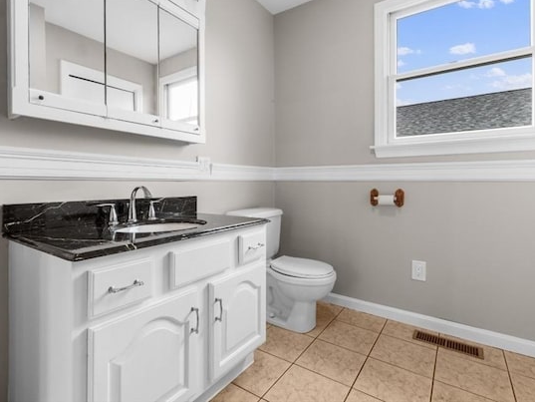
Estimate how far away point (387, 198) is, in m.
2.035
